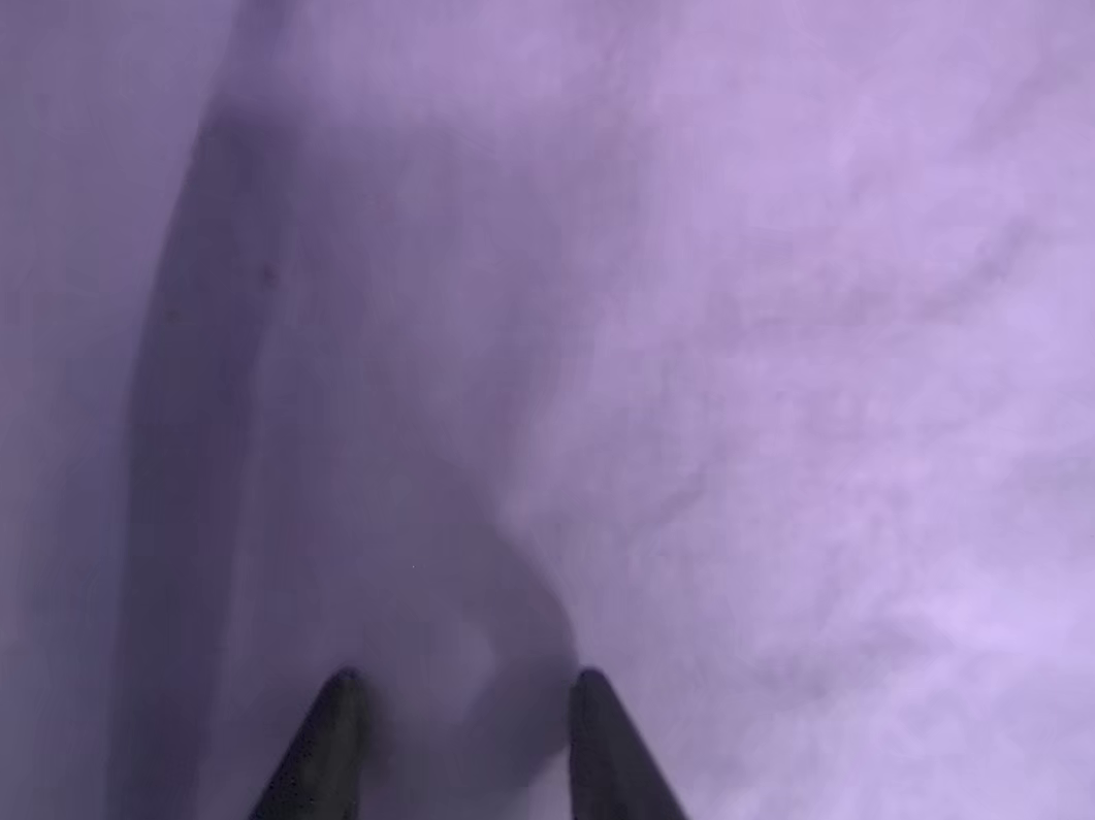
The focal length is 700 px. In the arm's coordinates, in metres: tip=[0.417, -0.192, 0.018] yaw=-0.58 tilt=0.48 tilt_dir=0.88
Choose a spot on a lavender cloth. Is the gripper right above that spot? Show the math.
Lavender cloth: at (452, 194)
Where the gripper would land: (455, 707)
Gap right in the image: about 0.000 m
Gap up in the image: about 0.067 m
Image right, in the arm's axes = (cos(yaw), sin(yaw)) = (cos(-0.58), sin(-0.58)) = (0.836, -0.548)
Image up, in the arm's axes = (-sin(yaw), cos(yaw)) = (0.548, 0.836)
Move = gap right * image right + gap up * image up = 0.000 * (0.836, -0.548) + 0.067 * (0.548, 0.836) = (0.037, 0.056) m
Goal = tip + move = (0.417, -0.192) + (0.037, 0.056) = (0.454, -0.136) m
Length of the move = sqrt(0.037^2 + 0.056^2) = 0.067 m
Lined up (within 0.02 m)? 0.067 >= 0.02, so no
